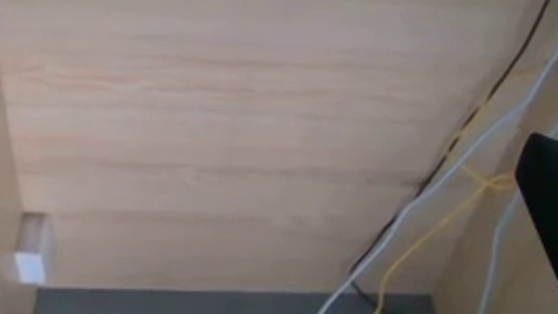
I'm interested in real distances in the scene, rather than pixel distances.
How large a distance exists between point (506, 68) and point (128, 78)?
19.53 inches

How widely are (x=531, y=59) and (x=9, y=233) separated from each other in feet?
2.431

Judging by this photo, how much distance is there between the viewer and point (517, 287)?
3.416 ft

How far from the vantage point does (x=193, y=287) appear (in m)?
1.232

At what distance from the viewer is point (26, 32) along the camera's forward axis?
841 millimetres

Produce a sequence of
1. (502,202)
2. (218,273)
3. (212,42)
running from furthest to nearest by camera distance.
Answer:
(218,273), (502,202), (212,42)

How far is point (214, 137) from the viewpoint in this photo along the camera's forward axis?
0.996 m

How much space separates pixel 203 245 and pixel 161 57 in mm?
379

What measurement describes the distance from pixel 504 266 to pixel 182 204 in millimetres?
487

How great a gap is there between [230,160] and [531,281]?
451mm

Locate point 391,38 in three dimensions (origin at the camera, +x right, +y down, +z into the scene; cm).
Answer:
(14.0, -14.7, 91.6)

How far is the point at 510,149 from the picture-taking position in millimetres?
1059

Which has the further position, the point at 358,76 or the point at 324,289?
the point at 324,289

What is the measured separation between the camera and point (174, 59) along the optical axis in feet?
2.946

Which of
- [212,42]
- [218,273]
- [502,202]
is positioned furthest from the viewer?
[218,273]

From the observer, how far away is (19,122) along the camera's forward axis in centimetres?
93.4

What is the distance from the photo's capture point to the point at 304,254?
3.936 ft

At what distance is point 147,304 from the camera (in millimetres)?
1202

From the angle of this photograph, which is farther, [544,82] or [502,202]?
[502,202]

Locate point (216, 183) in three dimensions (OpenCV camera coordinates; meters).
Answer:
(-0.095, 0.042, 1.058)

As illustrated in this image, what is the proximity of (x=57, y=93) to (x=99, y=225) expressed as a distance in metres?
0.266

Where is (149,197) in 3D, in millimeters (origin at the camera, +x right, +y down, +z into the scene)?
(-198, 64, 1064)

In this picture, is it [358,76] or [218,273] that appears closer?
[358,76]
